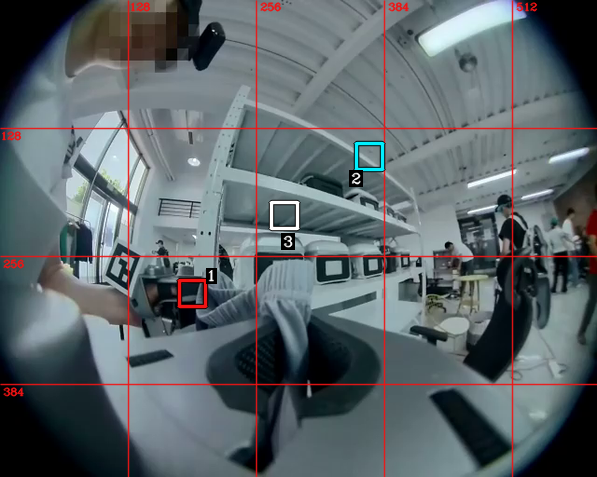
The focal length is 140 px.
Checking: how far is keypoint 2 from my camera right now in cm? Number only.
210.0

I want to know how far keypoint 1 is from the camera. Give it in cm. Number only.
16.8

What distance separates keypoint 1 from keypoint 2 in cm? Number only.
281.0

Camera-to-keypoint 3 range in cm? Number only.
87.4

